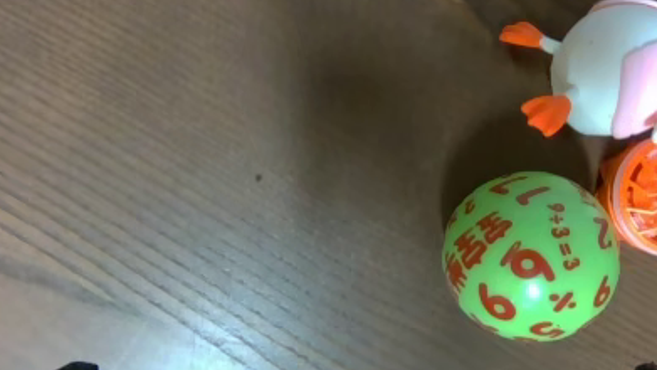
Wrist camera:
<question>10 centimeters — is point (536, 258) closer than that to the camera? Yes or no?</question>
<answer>no</answer>
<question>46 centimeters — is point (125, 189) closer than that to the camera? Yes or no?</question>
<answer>yes</answer>
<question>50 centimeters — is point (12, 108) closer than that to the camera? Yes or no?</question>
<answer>yes</answer>
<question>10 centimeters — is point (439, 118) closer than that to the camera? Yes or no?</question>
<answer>no</answer>
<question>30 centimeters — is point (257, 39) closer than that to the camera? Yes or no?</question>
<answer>yes</answer>
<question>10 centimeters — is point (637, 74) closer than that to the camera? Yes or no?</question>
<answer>no</answer>
